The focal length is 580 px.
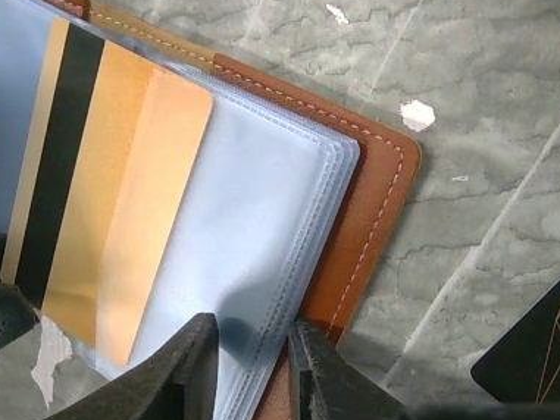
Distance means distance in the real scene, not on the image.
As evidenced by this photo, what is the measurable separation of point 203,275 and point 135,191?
0.094 feet

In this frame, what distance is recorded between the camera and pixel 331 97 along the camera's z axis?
14.0 cm

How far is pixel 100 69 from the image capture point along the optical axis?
15.3 centimetres

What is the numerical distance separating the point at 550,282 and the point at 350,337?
5.0 centimetres

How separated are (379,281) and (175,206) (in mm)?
55

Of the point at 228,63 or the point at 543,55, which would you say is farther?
the point at 228,63

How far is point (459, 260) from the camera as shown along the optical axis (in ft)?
0.435

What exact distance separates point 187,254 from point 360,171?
50mm

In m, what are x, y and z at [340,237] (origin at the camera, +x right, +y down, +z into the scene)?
(0.015, 0.007, 0.141)

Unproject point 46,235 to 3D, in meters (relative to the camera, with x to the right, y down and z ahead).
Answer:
(-0.070, 0.008, 0.171)

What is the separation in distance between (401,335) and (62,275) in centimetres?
10.0

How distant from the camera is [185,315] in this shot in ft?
0.508

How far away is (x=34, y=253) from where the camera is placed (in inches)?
6.88

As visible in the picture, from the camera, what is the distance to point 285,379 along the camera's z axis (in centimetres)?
15.4

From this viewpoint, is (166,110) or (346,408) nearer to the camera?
(346,408)

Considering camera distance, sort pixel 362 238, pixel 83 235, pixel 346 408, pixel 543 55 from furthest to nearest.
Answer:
pixel 83 235 > pixel 362 238 > pixel 543 55 > pixel 346 408

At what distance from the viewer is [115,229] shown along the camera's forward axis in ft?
0.522

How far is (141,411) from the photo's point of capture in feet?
0.271

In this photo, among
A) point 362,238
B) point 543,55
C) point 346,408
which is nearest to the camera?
point 346,408

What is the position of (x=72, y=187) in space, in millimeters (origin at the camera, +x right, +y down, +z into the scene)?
(-58, -6, 163)

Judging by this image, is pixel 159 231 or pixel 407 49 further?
pixel 159 231

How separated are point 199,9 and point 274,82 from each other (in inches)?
1.15

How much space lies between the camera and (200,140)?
0.143 metres
